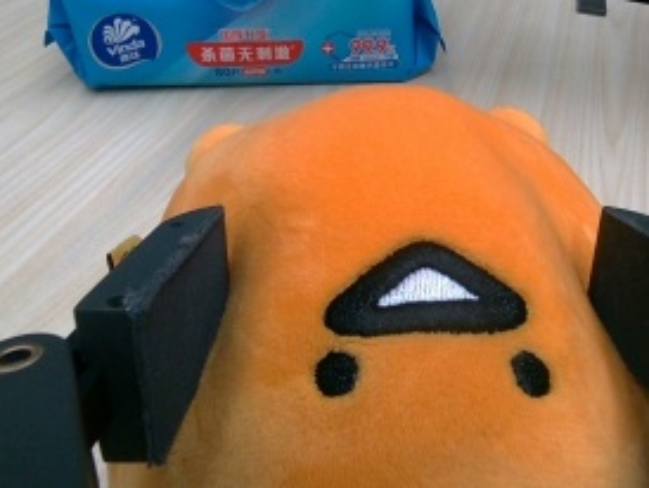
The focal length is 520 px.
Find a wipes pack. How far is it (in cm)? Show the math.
Location: (195, 1)
Opposite edges: (50, 3), (429, 3)
Apparent span = 429 - 50 = 379 px
True span ~ 19.5 cm
Depth = focal length * true span / apparent span = 520 * 19.5 / 379 = 26.8 cm
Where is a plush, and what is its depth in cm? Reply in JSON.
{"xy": [415, 366], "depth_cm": 7.4}
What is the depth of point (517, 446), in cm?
6.8
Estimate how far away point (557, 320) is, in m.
0.079
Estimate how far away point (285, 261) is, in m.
0.084
